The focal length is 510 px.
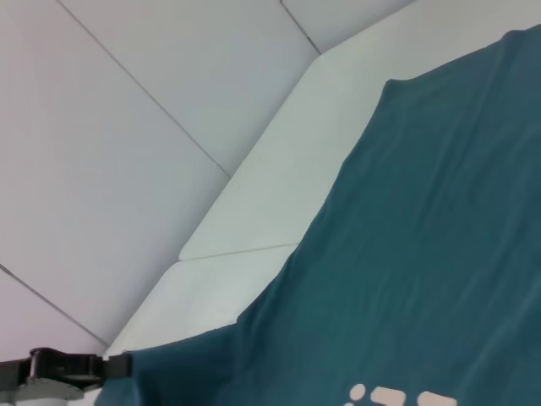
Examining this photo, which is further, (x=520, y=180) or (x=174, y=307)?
(x=174, y=307)

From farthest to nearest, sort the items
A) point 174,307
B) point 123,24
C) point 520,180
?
point 123,24
point 174,307
point 520,180

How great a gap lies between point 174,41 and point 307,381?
714 millimetres

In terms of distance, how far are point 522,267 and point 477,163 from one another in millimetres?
146

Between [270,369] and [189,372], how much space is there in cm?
7.7

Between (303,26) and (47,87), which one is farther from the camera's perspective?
(303,26)

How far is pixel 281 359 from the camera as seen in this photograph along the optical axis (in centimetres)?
47.4

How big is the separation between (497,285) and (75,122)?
685 millimetres

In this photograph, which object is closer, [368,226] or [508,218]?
[508,218]

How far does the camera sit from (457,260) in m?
0.41

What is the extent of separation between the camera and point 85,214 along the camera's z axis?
832 mm

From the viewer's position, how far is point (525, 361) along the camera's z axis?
312 mm

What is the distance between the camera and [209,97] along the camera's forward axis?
991mm

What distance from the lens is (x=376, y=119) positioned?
69.9 cm

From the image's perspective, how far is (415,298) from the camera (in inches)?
16.29

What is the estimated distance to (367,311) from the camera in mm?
440

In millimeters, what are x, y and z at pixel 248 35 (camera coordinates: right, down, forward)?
(-56, -349, 1059)

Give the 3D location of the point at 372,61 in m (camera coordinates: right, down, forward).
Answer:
(0.169, -0.251, 0.898)

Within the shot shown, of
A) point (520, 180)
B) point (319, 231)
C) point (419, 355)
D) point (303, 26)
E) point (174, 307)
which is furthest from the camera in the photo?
point (303, 26)

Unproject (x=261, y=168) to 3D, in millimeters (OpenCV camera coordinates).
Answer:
(-24, -65, 904)

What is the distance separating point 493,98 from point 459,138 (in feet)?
0.19

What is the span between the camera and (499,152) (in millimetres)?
471

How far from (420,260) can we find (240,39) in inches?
29.23
